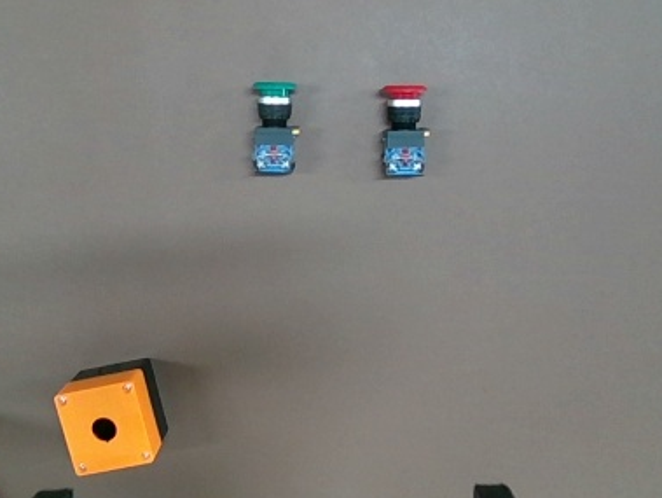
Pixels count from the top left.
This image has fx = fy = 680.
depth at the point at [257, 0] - 0.59 m
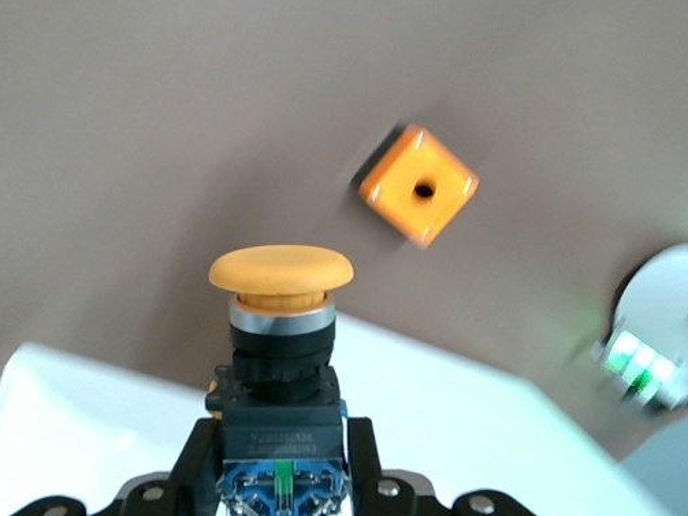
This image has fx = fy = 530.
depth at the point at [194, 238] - 0.51 m
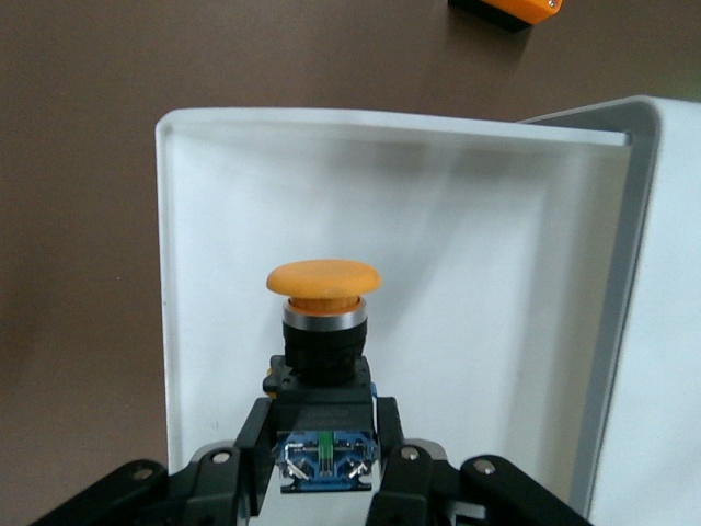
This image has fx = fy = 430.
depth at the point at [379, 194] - 0.20 m
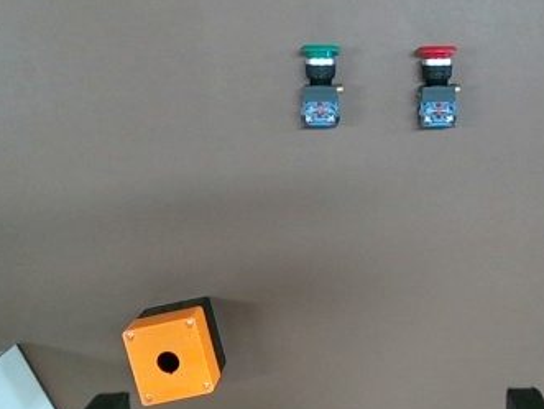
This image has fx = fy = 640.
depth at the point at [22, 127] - 0.68 m
